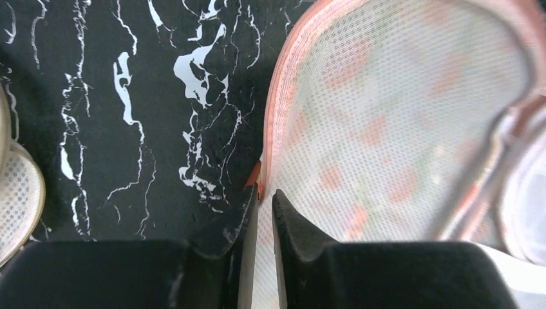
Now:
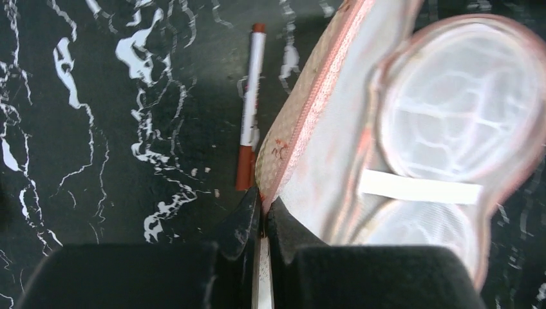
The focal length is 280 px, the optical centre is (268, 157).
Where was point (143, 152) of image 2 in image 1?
[190, 177]
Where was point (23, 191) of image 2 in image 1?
[75, 199]
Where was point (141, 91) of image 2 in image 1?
[194, 112]
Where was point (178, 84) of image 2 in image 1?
[234, 108]
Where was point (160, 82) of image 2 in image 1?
[215, 105]
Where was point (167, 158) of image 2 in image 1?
[214, 186]
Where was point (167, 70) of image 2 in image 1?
[224, 92]
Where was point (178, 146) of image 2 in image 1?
[226, 175]
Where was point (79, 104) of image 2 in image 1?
[132, 121]
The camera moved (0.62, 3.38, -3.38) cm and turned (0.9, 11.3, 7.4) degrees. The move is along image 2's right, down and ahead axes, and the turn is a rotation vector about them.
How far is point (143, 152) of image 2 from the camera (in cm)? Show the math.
In image 1: (190, 177)
Lens distortion: small
With the camera's turn undone = (190, 177) rotated by (-0.9, -11.3, -7.4) degrees = (130, 198)
Parallax in y = 198 - 152 = 46 px
Pixels from centre = 198 - 157 = 41 px
Depth = (focal length * move down - pixels from centre * move ahead) / parallax = (280 * 3.38 - 41 * (-3.38)) / 46 = (946.4 - (-138.58)) / 46 = 1084.98 / 46 = 23.6 cm
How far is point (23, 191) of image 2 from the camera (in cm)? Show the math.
In image 1: (75, 199)
Lens distortion: small
With the camera's turn undone = (75, 199) rotated by (-0.9, -11.3, -7.4) degrees = (-12, 245)
Parallax in y = 245 - 191 = 54 px
Pixels from centre = 245 - 157 = 88 px
Depth = (focal length * move down - pixels from centre * move ahead) / parallax = (280 * 3.38 - 88 * (-3.38)) / 54 = (946.4 - (-297.44)) / 54 = 1243.84 / 54 = 23.0 cm
